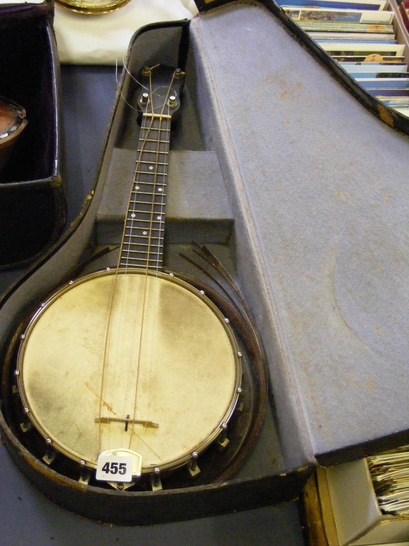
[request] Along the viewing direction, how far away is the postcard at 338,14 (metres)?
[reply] Around 0.881 metres.
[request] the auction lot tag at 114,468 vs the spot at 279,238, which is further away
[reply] The spot at 279,238 is farther.
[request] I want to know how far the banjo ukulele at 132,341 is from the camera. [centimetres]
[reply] 69.6 centimetres, roughly.
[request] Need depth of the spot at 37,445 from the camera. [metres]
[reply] Roughly 0.664 metres.
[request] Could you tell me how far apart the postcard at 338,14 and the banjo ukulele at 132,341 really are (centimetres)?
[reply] Roughly 51.0 centimetres in a straight line.
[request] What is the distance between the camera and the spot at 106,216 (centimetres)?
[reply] Its depth is about 78.9 centimetres.
